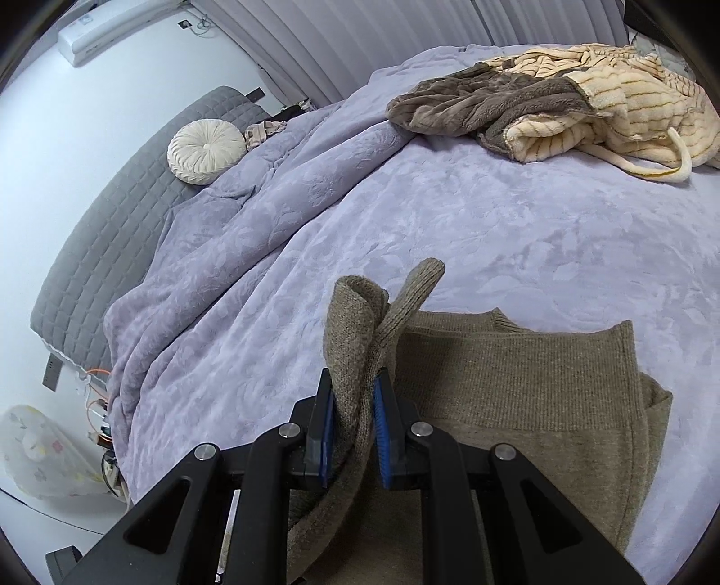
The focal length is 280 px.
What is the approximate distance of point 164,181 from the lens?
3.061ft

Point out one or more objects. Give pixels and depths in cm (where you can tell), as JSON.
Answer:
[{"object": "round cream cushion", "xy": [204, 150], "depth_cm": 94.1}, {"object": "ridge", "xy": [225, 252], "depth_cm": 46.7}, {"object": "grey quilted headboard", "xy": [112, 234]}]

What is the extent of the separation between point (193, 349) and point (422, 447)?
0.499 m

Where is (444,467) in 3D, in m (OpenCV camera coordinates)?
(0.024, 0.042, 0.061)

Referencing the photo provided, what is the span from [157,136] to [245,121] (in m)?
0.498

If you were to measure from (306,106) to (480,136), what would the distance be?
5.646ft

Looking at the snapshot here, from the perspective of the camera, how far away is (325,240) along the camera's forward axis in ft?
1.316

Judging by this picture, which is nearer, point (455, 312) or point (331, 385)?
point (331, 385)

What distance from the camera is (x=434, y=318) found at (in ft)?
0.814

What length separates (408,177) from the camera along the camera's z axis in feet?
1.272

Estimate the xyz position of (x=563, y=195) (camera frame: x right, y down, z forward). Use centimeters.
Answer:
(22.1, -11.7, 21.0)

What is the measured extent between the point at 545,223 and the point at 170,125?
61.21 inches

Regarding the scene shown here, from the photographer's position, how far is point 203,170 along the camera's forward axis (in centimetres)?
93.7

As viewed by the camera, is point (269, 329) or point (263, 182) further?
point (263, 182)

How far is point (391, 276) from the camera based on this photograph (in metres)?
0.297

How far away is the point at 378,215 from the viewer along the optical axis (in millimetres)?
370

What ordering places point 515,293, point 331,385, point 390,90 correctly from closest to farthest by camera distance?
point 331,385, point 515,293, point 390,90

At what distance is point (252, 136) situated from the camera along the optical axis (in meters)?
1.048
